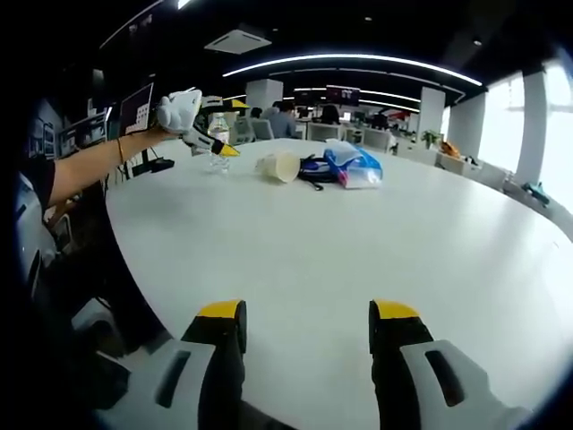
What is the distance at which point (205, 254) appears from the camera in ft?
0.679

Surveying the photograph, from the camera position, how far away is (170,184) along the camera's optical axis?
1.393ft

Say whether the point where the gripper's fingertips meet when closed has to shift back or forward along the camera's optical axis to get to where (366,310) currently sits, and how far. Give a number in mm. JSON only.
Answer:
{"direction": "forward", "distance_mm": 25}

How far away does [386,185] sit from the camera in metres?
0.465

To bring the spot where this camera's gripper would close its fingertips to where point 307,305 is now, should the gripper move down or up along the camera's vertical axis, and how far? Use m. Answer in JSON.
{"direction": "down", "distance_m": 0.022}

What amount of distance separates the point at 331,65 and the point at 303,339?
6.216 m

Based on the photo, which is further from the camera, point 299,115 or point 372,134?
point 299,115

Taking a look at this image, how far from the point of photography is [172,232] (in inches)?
9.48

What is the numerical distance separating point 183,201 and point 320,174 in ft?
1.079

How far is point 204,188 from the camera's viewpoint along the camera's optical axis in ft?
1.287

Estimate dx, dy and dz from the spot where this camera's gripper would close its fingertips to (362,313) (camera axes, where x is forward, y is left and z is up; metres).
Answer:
(0.023, -0.045, -0.029)

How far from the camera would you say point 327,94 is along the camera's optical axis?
10.411ft

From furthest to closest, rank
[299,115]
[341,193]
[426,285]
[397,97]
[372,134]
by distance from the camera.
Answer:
1. [397,97]
2. [299,115]
3. [372,134]
4. [341,193]
5. [426,285]

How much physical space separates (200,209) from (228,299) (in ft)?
0.686

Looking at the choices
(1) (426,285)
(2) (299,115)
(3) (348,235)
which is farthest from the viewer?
(2) (299,115)

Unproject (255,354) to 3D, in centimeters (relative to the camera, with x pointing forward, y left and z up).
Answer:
(11.4, 3.3, -10.1)

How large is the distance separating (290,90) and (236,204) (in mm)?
6458

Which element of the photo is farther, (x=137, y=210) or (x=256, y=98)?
(x=256, y=98)

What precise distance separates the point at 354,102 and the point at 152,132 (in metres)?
3.814

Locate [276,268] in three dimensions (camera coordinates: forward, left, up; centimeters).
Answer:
(19.9, 2.5, -5.2)

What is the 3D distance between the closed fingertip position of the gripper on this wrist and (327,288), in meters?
0.053

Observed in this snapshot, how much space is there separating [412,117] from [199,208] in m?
6.531

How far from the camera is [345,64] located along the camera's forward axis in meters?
3.986

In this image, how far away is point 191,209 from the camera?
1.001 ft

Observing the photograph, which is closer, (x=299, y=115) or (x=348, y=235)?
(x=348, y=235)

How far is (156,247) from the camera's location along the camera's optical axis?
20.6 cm

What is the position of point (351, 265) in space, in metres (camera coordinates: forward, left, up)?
(0.206, -0.059, -0.052)
